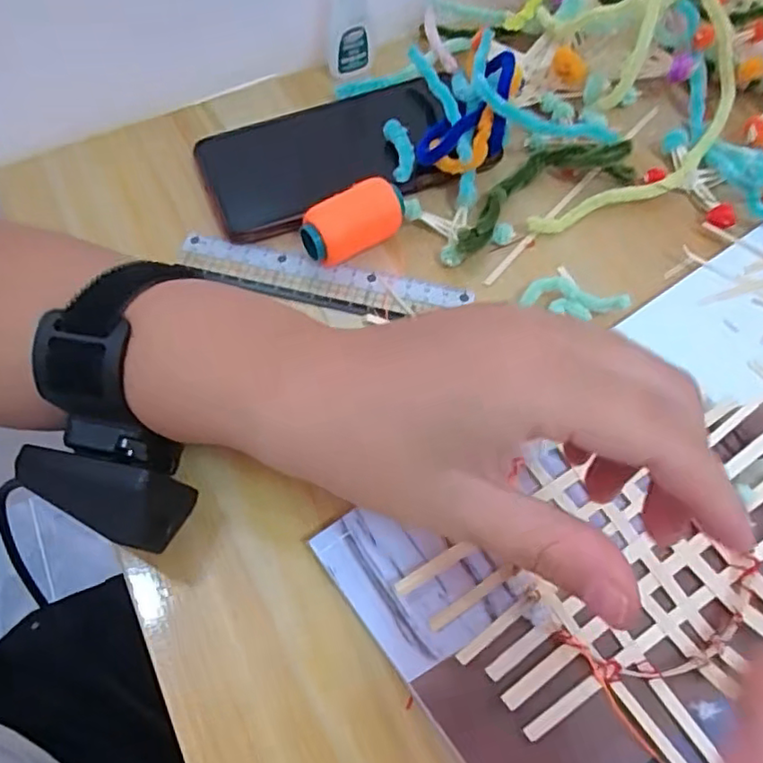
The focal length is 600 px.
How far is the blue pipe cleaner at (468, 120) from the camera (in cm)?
33.0
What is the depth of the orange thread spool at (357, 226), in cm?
31.6
